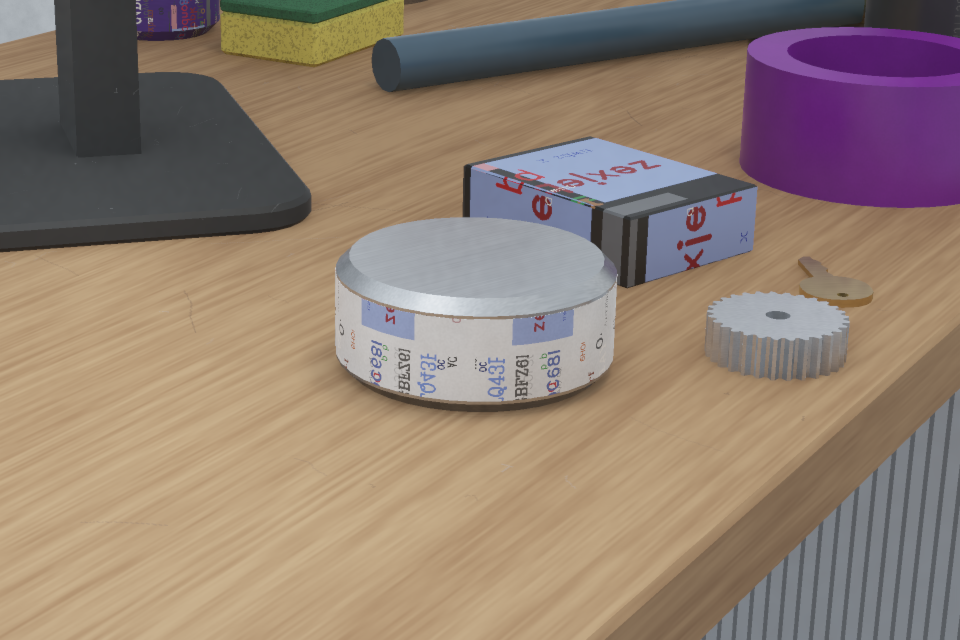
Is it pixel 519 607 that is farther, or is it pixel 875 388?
pixel 875 388

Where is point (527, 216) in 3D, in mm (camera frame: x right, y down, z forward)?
(17, -37, 721)

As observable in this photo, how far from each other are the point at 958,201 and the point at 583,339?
10.37 inches

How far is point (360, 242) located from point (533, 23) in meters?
0.38

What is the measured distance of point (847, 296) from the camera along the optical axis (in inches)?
26.85

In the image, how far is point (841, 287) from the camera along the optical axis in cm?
69.0

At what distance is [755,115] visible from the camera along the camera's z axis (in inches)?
32.13

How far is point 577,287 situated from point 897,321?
5.35 inches

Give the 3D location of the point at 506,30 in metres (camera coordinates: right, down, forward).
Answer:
(0.013, -0.138, 0.966)

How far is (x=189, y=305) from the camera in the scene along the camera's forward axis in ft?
2.19

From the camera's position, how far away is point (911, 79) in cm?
78.5

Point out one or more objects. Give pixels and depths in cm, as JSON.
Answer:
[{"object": "key", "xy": [832, 286], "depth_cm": 69.1}]

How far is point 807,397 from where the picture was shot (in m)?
0.60

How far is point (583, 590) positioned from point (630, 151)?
1.003 feet

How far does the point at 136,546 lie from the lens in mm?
503

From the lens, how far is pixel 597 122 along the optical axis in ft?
2.96

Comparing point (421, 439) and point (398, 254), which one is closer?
point (421, 439)

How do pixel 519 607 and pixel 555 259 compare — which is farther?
pixel 555 259
